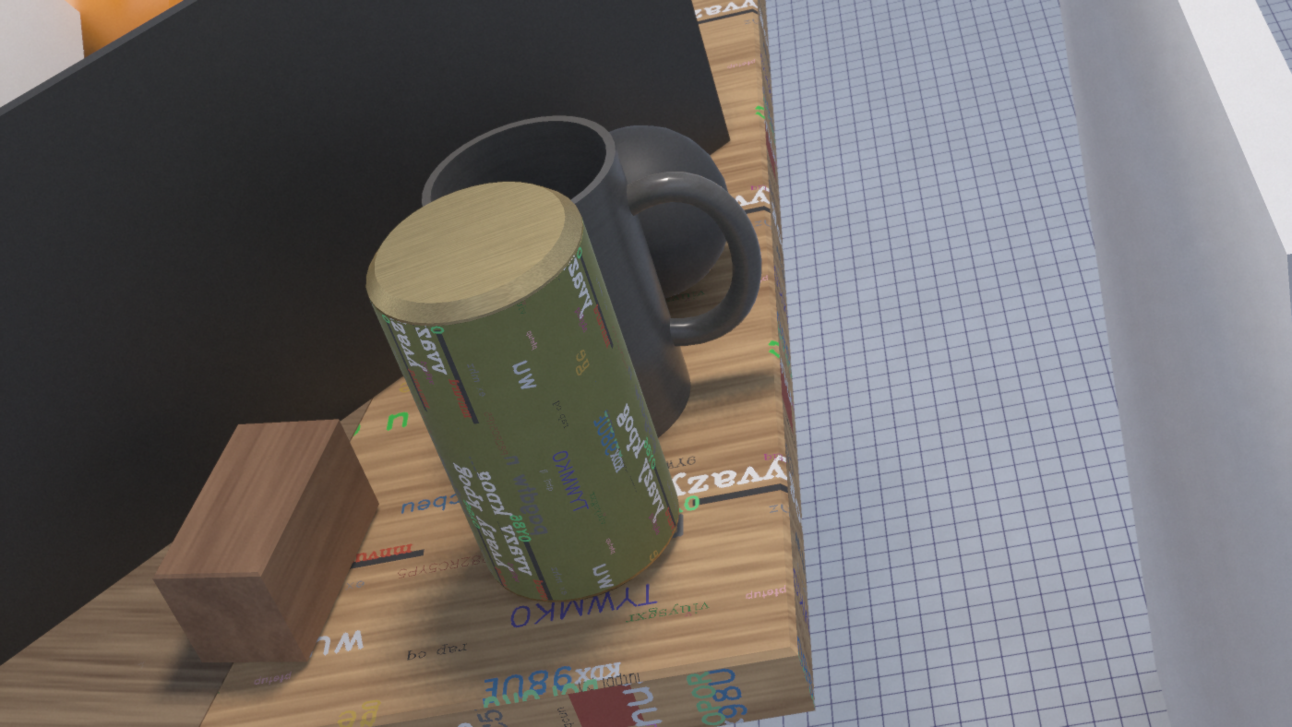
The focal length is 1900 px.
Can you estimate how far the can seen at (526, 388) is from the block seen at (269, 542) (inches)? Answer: 4.3
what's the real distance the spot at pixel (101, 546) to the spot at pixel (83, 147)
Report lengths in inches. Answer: 5.7
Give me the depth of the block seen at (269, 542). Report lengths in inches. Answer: 23.5
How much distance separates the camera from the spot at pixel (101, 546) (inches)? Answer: 26.0
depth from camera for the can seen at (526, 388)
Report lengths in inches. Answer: 21.4
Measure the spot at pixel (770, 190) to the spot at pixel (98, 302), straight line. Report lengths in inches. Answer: 10.7
